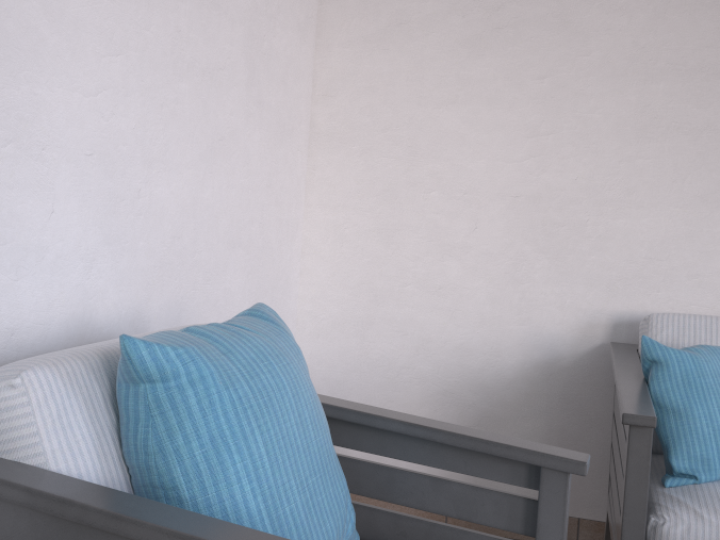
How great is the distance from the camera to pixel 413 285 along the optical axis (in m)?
3.05

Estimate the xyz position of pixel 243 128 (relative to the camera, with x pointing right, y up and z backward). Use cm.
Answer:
(-31, 38, -248)

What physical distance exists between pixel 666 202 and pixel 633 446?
0.99 metres

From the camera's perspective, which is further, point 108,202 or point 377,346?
point 377,346

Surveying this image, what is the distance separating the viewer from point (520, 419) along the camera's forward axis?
300cm

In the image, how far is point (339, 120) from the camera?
307 centimetres

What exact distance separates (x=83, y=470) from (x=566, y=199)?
79.1 inches

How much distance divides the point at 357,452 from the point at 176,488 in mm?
1886

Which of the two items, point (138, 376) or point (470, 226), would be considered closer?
point (138, 376)

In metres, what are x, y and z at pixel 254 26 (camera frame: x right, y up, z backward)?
(-0.28, 0.65, -2.49)

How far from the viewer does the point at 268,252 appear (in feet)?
9.14

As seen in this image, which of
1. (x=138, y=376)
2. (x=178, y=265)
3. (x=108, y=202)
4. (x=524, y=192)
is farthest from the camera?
(x=524, y=192)

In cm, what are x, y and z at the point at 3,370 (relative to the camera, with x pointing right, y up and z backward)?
(-48, -14, -126)

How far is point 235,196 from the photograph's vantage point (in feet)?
8.10

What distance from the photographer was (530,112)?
2.94 meters

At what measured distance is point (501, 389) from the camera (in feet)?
9.86

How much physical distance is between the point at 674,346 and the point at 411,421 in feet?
3.91

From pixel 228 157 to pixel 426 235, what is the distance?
0.86 meters

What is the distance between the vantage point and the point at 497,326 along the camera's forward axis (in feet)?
9.83

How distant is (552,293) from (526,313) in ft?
0.33

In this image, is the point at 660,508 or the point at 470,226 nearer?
the point at 660,508

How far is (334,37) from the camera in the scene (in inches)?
120

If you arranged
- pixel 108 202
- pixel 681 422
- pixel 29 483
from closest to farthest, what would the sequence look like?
pixel 29 483 → pixel 108 202 → pixel 681 422
